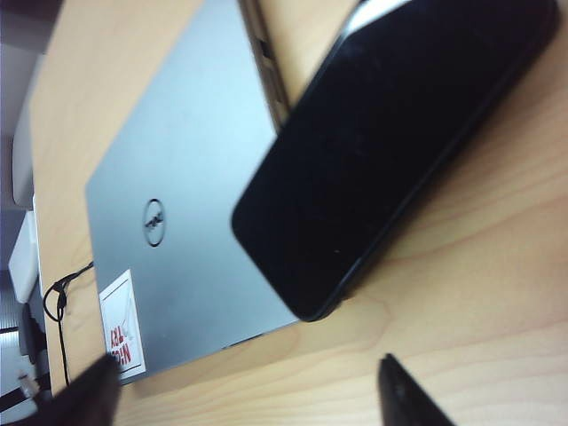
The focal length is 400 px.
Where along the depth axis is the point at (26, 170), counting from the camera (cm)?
~265 cm.
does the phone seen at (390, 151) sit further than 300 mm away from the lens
No.
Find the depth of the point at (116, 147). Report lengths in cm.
~40 cm.
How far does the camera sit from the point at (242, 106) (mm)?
~246 mm.
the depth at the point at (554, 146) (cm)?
~14 cm.
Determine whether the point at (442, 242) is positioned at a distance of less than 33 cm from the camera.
Yes.
